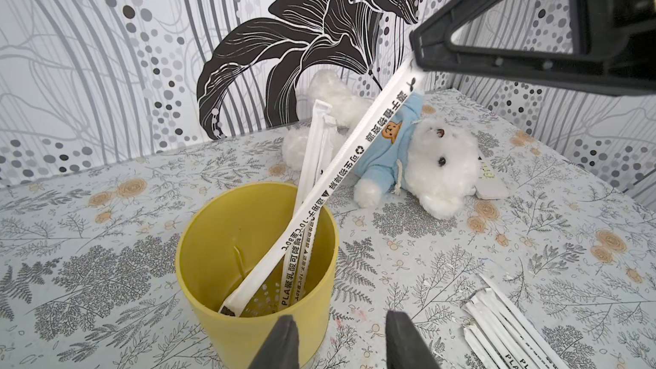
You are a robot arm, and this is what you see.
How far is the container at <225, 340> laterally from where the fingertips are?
Left by 7.5cm
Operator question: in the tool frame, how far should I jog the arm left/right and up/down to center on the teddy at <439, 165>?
Right by 14.4cm and down by 10.4cm
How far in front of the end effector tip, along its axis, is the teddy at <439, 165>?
30.6cm
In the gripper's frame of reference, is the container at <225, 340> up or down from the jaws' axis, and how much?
Down by 9.8cm
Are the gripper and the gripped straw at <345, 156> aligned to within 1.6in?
Yes
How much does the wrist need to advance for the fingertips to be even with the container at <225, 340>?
5.9cm
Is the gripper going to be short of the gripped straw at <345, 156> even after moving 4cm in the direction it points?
Yes
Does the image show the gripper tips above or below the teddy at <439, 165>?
Below
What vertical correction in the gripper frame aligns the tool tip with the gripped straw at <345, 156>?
Up by 2.5cm
